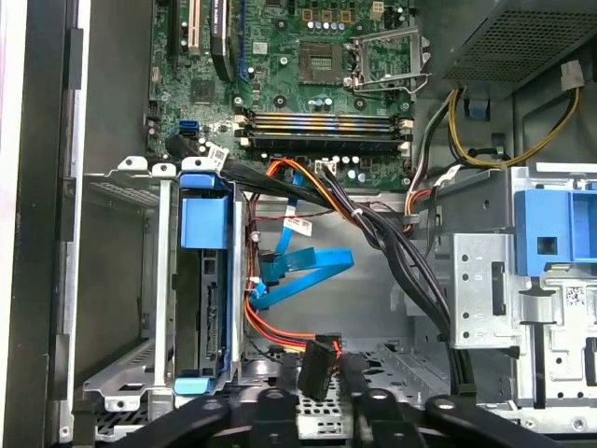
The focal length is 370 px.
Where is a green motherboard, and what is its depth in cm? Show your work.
Pixel: (291, 61)
Edge pixels: (150, 92), (410, 95)
Size in pixels = √((410 - 150)² + (95 - 92)²) = 260 px
Real size ≈ 24.2 cm
Depth = focal length · real size / size in pixels = 370 · 24.2 / 260 = 34.4 cm
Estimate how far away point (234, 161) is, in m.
0.271
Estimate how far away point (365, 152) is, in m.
0.345
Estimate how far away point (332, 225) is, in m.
0.360
